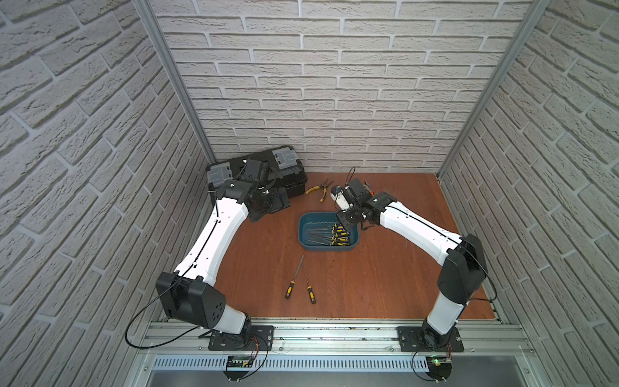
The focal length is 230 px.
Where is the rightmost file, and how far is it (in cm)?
(337, 236), 98.1 cm
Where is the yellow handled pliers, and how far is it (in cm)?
(324, 185), 116.9 cm
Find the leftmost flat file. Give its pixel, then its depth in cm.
(289, 292), 83.8 cm
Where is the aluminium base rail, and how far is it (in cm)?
(309, 346), 74.4 cm
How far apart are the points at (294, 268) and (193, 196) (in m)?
0.559
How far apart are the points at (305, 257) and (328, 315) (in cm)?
22.7
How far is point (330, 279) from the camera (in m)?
0.887
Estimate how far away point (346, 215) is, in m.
0.767
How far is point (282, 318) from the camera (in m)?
0.816
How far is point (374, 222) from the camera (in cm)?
62.0
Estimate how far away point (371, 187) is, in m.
1.168
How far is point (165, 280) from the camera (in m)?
0.412
